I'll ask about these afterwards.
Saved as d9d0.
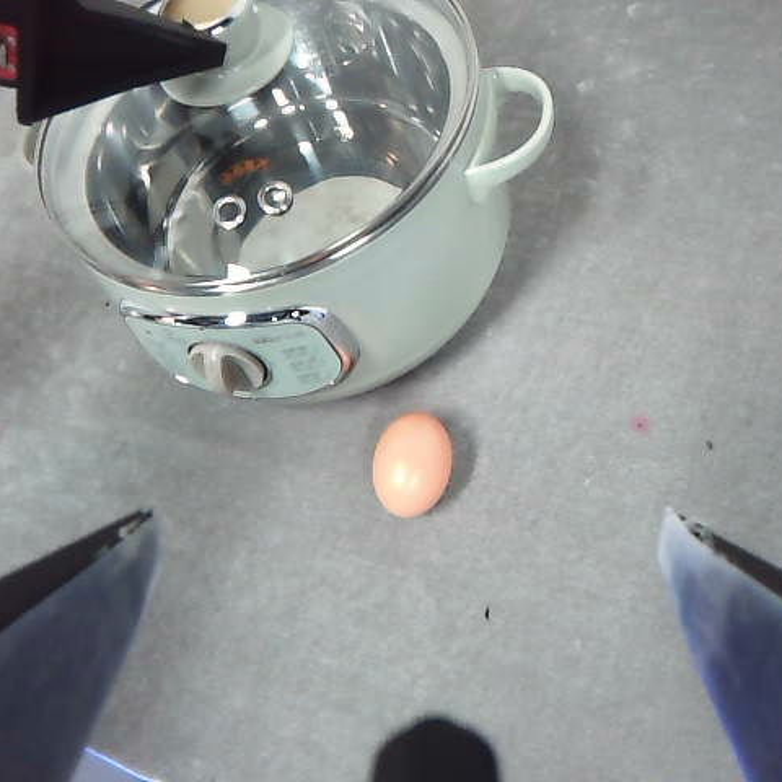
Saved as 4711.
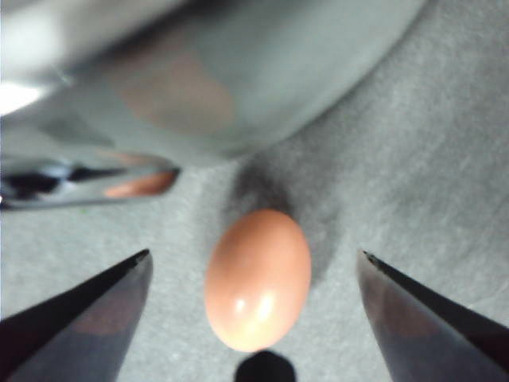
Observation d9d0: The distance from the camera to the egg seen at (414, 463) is 15.1 inches.
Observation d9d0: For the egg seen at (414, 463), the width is 1.7 inches.
